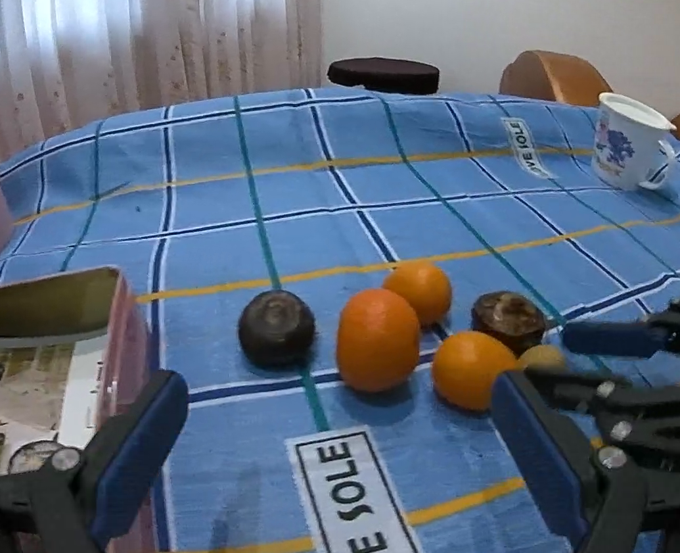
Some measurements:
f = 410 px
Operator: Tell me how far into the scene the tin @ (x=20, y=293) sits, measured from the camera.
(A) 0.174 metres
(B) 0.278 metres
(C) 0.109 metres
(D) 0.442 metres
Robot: (A)
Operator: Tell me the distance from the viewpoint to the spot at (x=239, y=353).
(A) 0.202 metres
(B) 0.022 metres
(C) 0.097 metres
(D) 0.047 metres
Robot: (A)
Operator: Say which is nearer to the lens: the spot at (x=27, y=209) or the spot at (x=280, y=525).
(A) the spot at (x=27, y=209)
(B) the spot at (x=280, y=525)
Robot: (B)
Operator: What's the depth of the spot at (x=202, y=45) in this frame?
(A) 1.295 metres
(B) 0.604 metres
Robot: (A)
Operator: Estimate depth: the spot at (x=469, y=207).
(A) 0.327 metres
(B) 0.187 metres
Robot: (A)
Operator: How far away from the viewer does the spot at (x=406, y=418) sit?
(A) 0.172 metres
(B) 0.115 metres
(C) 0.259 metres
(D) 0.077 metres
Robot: (A)
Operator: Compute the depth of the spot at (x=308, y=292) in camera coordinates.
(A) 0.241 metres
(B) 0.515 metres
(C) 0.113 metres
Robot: (A)
